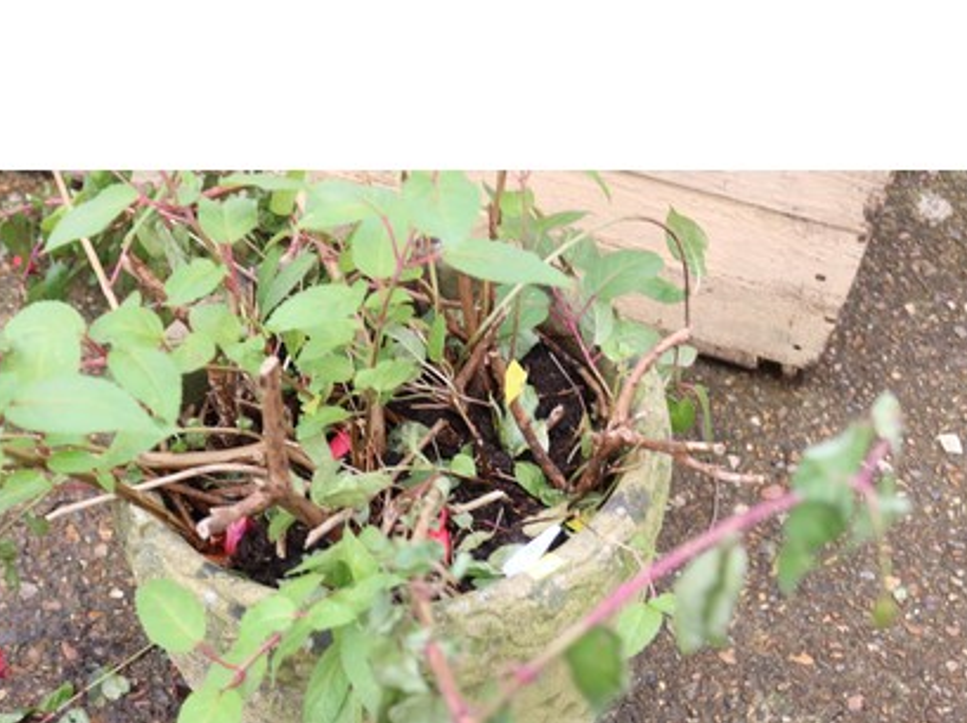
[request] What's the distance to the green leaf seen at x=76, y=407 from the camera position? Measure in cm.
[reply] 126.3 centimetres
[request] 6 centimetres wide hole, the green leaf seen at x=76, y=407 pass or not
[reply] yes
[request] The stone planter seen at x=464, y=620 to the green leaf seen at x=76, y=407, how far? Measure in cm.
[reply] 35.7 centimetres
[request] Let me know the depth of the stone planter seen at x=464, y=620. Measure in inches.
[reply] 59.4 inches
